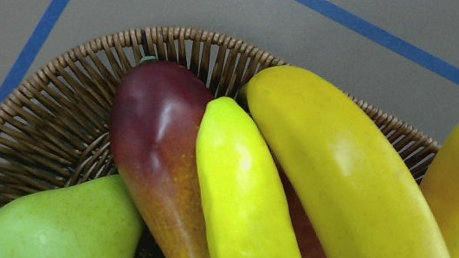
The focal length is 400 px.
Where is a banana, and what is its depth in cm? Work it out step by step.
Location: (368, 212)
Edge pixels: (315, 229), (413, 180)
Span in pixels = sqrt((413 - 315)^2 + (229 - 180)^2) = 110 px
Physical span ≈ 4.0 cm
Depth = focal length * physical span / span in pixels = 400 * 4.0 / 110 = 14.5 cm
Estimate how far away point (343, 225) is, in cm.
14.4
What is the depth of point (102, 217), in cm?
19.9
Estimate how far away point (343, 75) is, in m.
0.267
